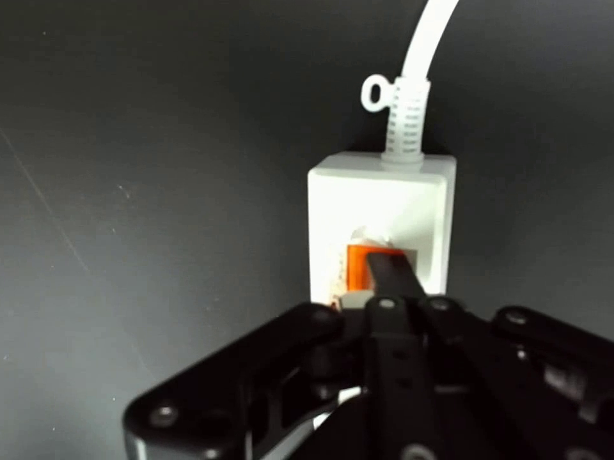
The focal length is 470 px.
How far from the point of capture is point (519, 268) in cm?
18.9

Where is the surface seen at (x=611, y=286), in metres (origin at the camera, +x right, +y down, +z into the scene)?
(0.115, 0.021, 0.179)

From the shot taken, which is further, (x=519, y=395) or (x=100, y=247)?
(x=100, y=247)

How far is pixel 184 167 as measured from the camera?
0.766 feet

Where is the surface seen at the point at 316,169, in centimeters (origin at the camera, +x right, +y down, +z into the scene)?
(0.4, -2.2, 16.9)

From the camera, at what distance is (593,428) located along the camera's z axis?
7.5 centimetres

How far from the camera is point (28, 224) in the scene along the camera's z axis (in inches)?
11.49

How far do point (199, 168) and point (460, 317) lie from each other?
152 mm

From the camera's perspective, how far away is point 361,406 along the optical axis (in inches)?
3.57

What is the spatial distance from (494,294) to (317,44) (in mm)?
126

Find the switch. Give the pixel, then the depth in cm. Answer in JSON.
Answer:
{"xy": [357, 269], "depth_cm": 17.1}

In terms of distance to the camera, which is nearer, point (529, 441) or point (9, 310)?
point (529, 441)

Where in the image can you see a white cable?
(427, 39)

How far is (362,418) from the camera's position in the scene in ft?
0.285

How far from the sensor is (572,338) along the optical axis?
4.43 inches

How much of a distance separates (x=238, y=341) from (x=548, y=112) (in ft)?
0.445

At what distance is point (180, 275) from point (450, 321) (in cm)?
17.5

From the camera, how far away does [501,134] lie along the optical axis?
0.175 meters

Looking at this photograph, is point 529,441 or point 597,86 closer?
point 529,441
